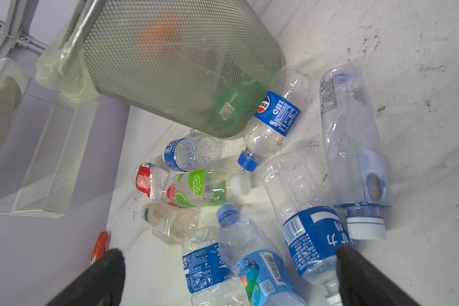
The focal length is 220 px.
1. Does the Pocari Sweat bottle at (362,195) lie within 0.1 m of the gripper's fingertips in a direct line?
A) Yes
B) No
B
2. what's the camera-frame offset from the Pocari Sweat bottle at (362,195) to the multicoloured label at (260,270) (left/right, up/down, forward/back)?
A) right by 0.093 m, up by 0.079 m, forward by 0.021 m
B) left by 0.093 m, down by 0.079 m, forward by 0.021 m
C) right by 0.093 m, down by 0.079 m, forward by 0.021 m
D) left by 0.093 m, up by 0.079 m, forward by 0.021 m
B
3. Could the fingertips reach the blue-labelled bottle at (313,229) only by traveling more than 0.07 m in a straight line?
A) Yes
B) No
A
